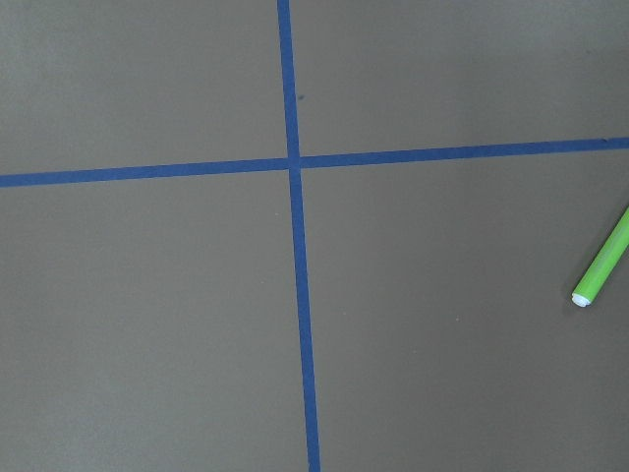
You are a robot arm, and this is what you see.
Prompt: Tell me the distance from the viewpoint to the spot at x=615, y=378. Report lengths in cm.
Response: ~39.2 centimeters

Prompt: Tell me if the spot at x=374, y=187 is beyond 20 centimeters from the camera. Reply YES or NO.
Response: YES

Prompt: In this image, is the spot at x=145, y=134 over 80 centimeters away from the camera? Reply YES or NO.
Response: NO

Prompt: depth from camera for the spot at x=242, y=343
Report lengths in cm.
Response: ~38.7 centimeters

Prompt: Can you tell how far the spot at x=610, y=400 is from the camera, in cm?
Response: ~39.2 centimeters

